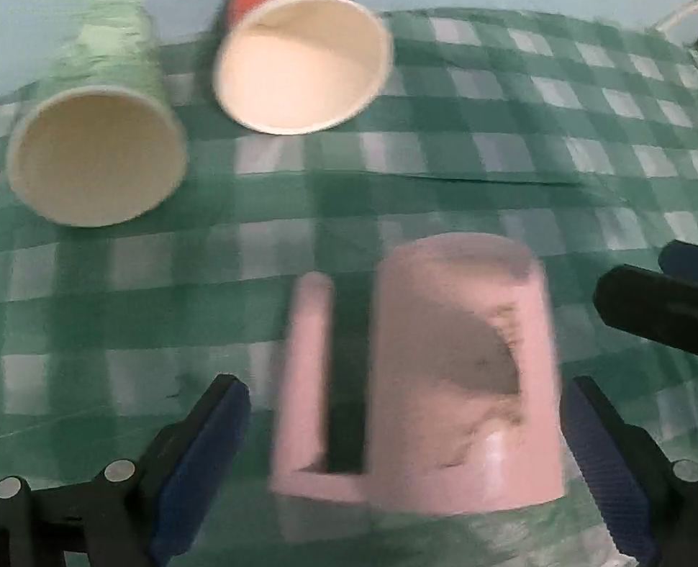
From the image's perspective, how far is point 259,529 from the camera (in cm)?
16.7

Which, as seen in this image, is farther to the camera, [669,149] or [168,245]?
[669,149]

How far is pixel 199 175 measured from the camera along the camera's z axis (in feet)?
0.73

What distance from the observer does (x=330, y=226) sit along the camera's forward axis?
22.1cm

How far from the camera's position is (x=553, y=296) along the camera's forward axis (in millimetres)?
219

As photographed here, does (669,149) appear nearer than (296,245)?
No

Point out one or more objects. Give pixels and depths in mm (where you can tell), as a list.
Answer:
- green checked cloth (476, 146): 249 mm
- red paper cup (301, 50): 249 mm
- green paper cup (99, 125)
- pink mug (462, 378)

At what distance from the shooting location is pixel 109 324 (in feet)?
0.63

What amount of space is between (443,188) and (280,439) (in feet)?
0.51

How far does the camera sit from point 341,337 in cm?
20.1

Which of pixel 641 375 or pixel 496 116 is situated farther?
pixel 496 116

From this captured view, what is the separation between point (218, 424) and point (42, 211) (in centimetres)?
16.1

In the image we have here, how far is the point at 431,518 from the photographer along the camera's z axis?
6.90 inches

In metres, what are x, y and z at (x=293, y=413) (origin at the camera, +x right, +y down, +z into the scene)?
(-0.025, 0.057, 0.187)

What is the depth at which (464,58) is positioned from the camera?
278 millimetres

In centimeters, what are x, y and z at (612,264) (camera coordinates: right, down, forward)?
(15.6, -1.0, 23.0)

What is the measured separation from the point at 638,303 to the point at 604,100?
0.855 ft

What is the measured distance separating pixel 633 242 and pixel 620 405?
0.11 meters
